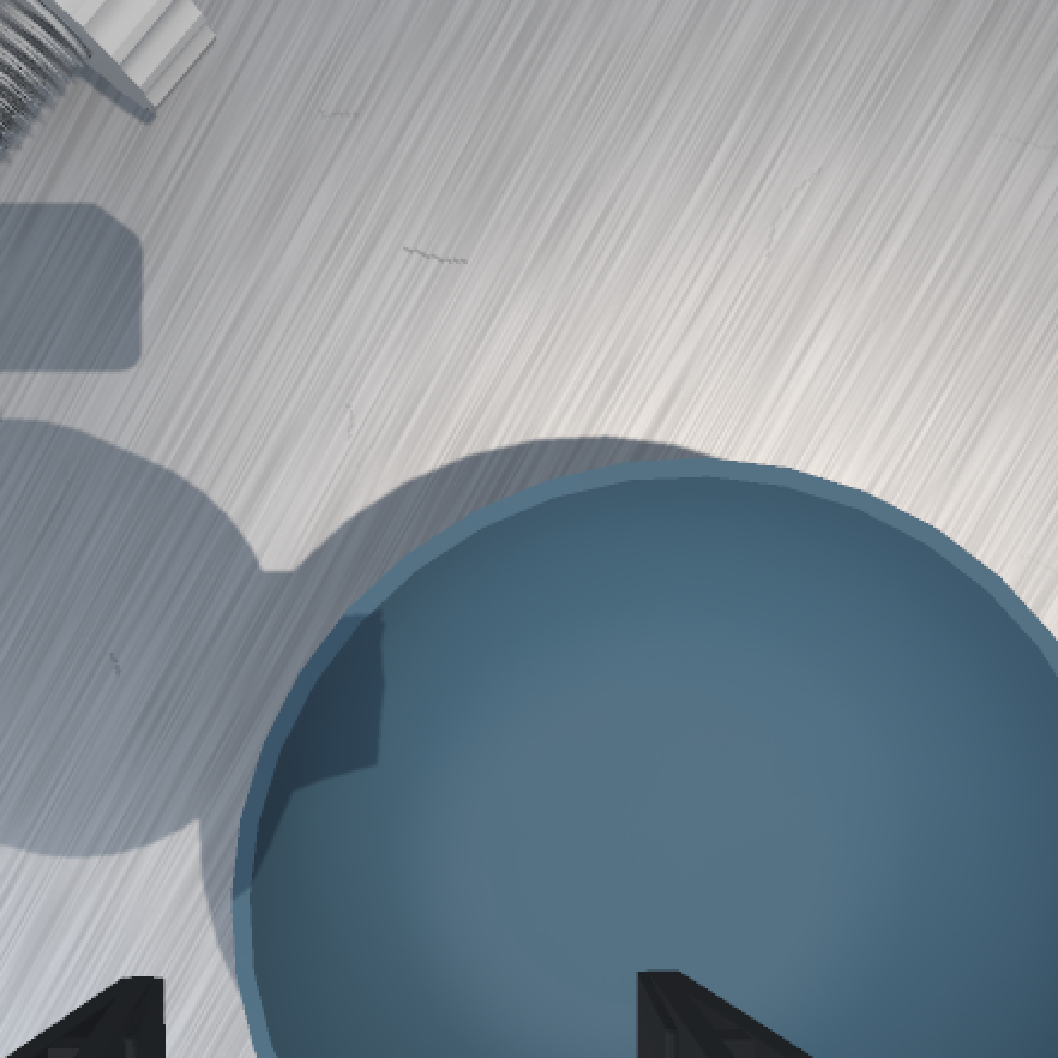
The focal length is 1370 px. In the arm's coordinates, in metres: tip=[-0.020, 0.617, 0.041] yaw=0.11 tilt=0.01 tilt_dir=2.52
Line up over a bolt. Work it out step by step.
Bolt: at (13, 75)
Going straight down, the gripper lands at: (401, 784)
Error right in the picture ≈ -0.062 m
Error up in the picture ≈ 0.124 m
Picture right, in the arm's axes = (cos(yaw), sin(yaw)) = (cos(0.11), sin(0.11)) = (0.994, 0.110)
Picture up, in the arm's axes = (-sin(yaw), cos(yaw)) = (-0.110, 0.994)
Move = error right × picture right + error up × picture up = -0.062 × (0.994, 0.110) + 0.124 × (-0.110, 0.994) = (-0.075, 0.116) m
Goal = tip + move = (-0.020, 0.617) + (-0.075, 0.116) = (-0.095, 0.733) m
Distance to move = √((-0.075)² + 0.116²) = 0.138 m
Already lined up (within 0.02 m)? 0.138 ≥ 0.02, so no
